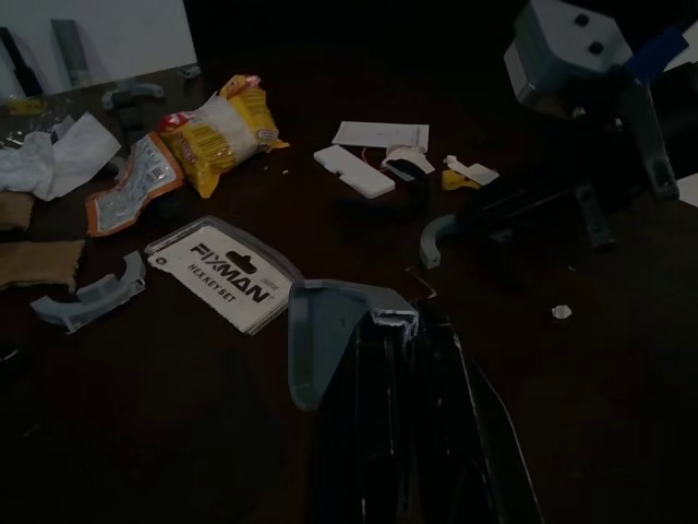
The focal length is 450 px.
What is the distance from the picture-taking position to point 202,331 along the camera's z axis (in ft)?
0.817

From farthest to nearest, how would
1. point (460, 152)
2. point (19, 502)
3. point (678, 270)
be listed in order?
point (460, 152) > point (678, 270) > point (19, 502)

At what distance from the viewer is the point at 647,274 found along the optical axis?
278 mm

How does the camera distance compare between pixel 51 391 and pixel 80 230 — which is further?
pixel 80 230

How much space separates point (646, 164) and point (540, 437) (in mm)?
127

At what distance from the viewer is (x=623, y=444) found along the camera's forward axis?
0.195 meters

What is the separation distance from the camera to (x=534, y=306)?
0.258 m

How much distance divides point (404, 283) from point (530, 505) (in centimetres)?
21.5

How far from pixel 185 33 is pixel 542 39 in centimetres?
62.2

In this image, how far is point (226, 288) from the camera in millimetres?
274

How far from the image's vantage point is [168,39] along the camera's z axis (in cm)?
64.8

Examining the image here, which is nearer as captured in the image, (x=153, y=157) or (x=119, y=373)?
(x=119, y=373)

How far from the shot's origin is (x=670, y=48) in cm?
16.0

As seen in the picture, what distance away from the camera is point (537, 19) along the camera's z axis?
0.613 feet

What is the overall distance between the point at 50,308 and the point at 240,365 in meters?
0.122

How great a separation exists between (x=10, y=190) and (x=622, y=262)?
1.496ft

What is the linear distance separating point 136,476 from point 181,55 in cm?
64.9

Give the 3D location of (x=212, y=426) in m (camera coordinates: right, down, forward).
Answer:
(-0.067, 0.078, 0.205)

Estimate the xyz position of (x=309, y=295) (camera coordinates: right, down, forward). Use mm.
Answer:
(-16, 12, 148)

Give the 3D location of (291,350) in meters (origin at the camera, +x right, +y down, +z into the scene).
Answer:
(-0.022, 0.032, 0.153)

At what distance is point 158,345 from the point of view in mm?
242

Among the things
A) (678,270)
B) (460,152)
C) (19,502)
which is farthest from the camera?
(460,152)

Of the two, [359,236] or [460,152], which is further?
[460,152]
